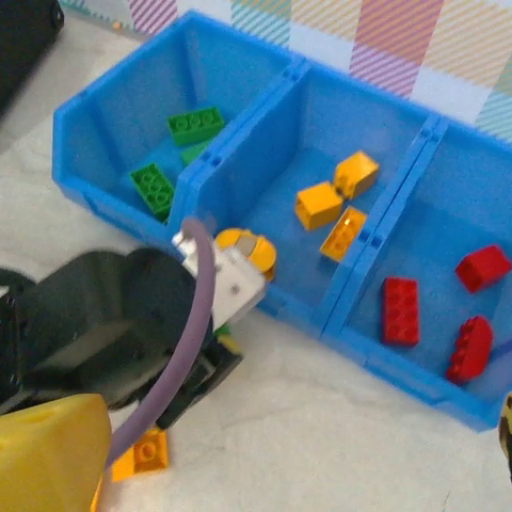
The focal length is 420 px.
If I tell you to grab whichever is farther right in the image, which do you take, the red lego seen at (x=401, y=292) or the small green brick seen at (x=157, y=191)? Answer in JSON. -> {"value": "the red lego"}
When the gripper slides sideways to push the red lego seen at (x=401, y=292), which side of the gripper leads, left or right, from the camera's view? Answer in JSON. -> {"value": "right"}
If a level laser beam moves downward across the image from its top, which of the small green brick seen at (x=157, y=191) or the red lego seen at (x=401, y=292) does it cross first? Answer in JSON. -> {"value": "the small green brick"}
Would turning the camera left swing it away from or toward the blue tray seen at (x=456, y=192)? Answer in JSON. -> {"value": "away from"}
